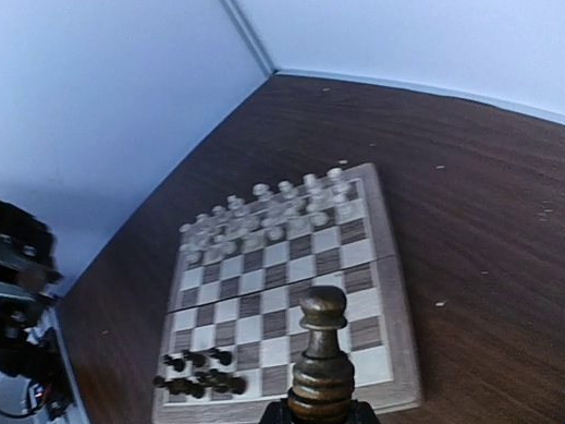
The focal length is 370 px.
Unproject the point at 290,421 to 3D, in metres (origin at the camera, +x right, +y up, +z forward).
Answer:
(0.001, -0.049, 0.078)

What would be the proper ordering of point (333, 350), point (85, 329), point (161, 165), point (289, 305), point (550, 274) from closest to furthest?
point (333, 350), point (550, 274), point (289, 305), point (85, 329), point (161, 165)

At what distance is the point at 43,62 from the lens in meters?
0.550

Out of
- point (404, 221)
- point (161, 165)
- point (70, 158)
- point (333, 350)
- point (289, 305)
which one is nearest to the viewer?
point (333, 350)

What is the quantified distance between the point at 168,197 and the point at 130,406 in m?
0.382

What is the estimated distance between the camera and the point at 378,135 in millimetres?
507

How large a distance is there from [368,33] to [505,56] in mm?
238

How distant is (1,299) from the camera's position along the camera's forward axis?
0.573 feet

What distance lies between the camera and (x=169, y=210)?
0.642 meters

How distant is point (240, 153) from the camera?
64.6 centimetres

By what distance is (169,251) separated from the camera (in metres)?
0.568

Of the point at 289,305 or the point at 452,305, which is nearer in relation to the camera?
the point at 452,305

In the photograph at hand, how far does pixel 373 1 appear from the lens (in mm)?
493

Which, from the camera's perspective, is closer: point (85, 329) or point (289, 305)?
point (289, 305)

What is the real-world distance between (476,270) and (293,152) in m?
0.342

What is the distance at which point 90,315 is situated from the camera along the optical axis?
1.871 feet

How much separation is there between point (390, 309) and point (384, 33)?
43.6 cm

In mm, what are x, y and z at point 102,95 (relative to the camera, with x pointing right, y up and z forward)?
(-356, 229, 648)

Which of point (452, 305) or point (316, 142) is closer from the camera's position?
point (452, 305)

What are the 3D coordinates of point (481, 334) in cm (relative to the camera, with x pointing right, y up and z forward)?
(17.4, -10.7, 28.0)

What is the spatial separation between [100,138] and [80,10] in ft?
0.853

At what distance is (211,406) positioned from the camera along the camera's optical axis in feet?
1.099

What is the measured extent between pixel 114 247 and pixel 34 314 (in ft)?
1.617
